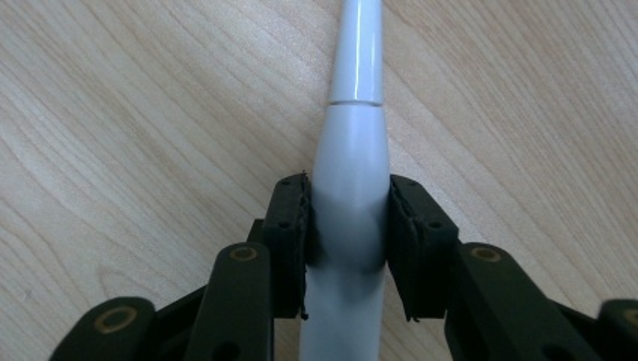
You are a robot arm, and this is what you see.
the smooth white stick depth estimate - 0.082 metres
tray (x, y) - Not found
